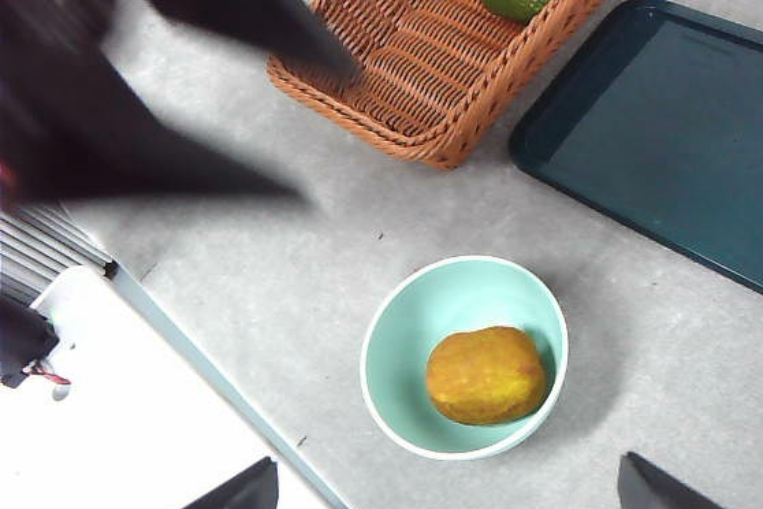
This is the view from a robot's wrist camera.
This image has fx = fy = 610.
Relative move from jaws to the glossy dark tray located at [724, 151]? Measure in inches. 6.8 inches right; 1.3 inches up; 11.9 inches forward.
Which of the golden oval fruit or the bowl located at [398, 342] is nearest the gripper's fingertips? The golden oval fruit.
